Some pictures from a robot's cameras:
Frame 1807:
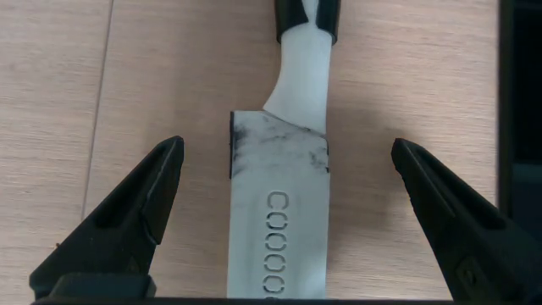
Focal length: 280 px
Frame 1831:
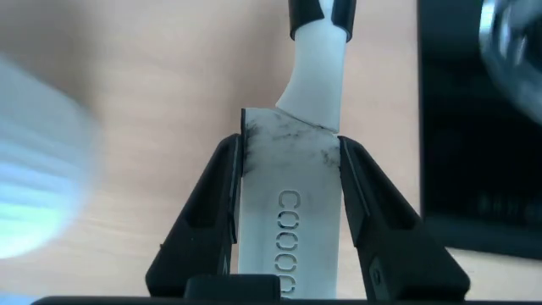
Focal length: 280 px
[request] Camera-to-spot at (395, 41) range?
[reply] 14.4 inches
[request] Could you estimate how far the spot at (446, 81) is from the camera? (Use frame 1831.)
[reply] 12.8 inches
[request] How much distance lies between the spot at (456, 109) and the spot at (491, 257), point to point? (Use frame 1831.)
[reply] 6.3 inches
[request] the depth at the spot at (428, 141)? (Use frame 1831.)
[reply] 12.2 inches
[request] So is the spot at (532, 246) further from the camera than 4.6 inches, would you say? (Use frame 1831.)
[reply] Yep
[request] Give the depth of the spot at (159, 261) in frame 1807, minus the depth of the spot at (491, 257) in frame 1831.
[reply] -5.3 inches
